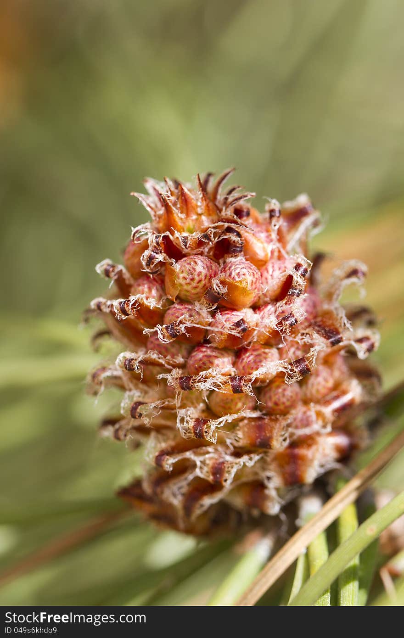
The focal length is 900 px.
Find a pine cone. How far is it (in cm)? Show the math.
Location: (232, 356)
Opposite edges: (221, 175), (242, 523)
Apparent size = √((242 − 221)² + (523 − 175)²) = 349 px
Actual size ≈ 2.5 cm
Distance = focal length × actual size / apparent size = 900 × 2.5 / 349 = 6.4 cm
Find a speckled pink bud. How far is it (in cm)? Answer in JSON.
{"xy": [190, 277], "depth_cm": 6.3}
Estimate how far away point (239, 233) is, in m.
0.064
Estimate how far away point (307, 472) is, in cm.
6.7
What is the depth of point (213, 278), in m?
0.063
